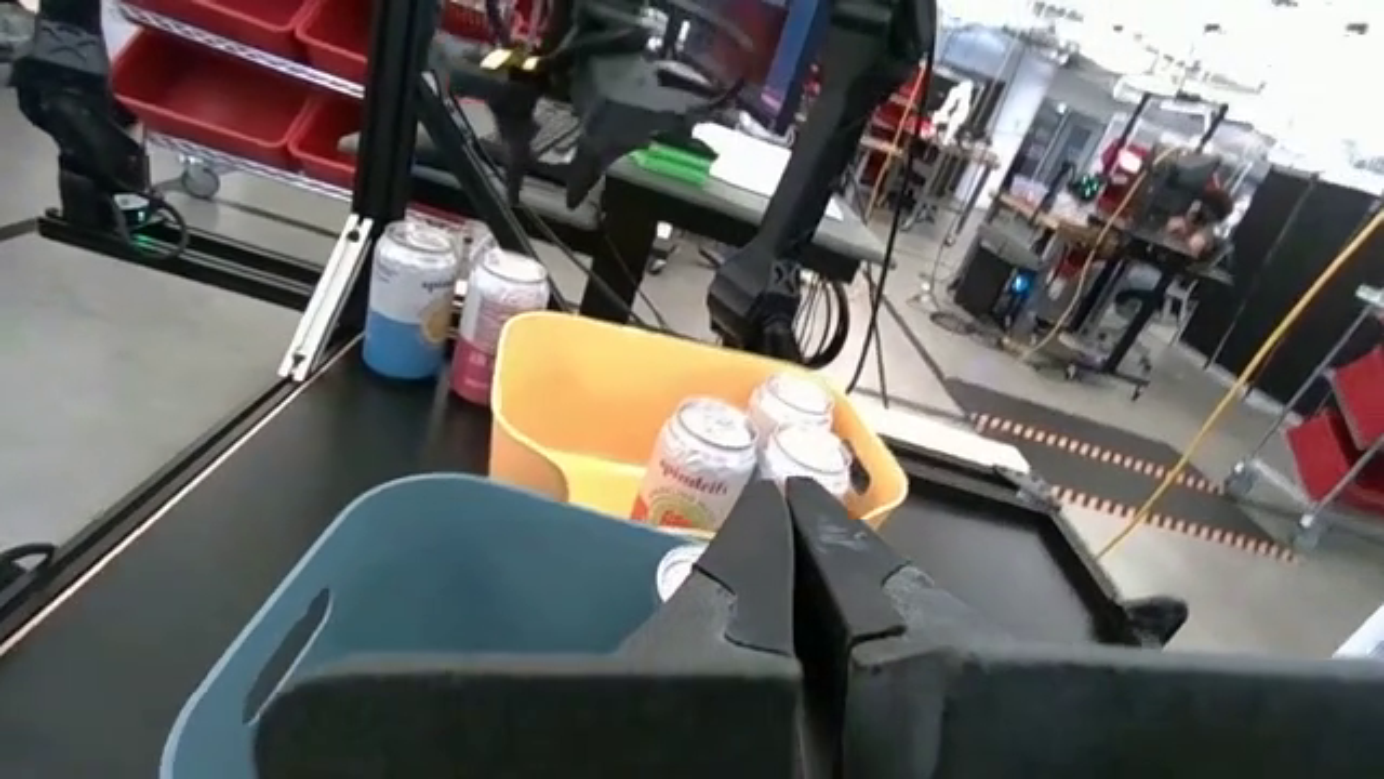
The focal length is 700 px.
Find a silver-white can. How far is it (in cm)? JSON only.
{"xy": [805, 451], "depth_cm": 45.5}
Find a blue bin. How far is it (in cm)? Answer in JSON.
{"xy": [455, 565], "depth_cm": 34.2}
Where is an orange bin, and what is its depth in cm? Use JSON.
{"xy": [593, 377], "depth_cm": 55.1}
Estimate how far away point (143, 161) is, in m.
0.63
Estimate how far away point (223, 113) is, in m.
2.63
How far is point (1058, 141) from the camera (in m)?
5.01
